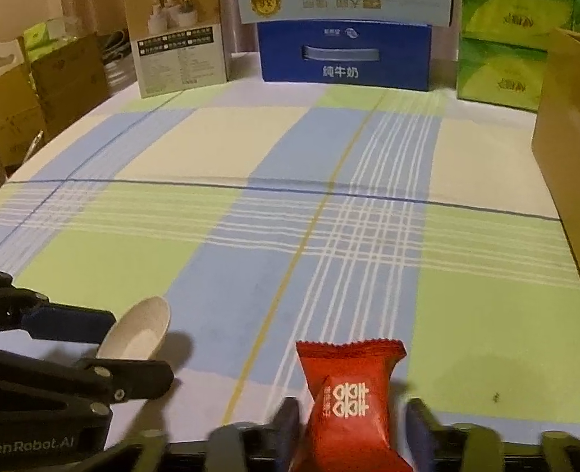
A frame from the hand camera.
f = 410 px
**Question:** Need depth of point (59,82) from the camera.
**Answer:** ~1.077 m.

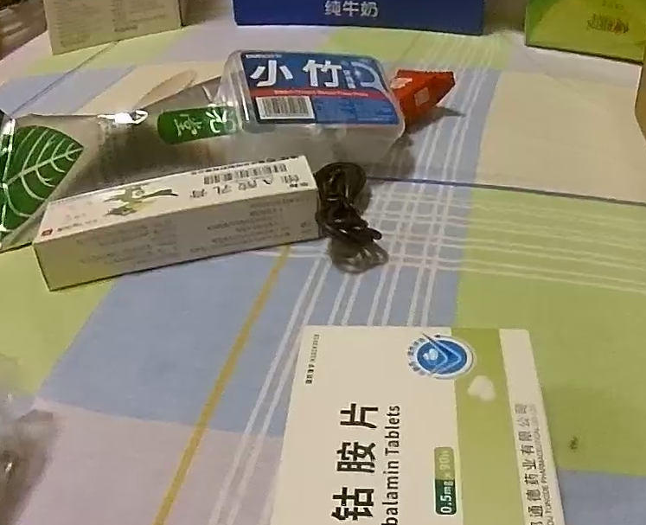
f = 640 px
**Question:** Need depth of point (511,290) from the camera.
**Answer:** ~0.250 m.

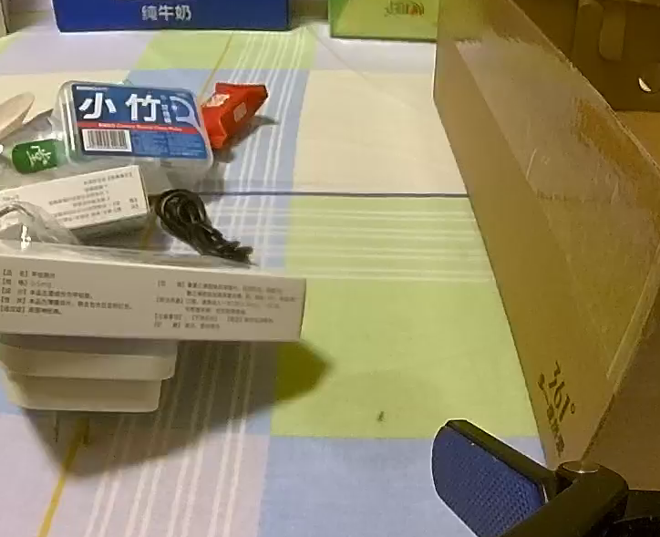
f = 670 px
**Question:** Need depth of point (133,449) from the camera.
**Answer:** ~0.247 m.

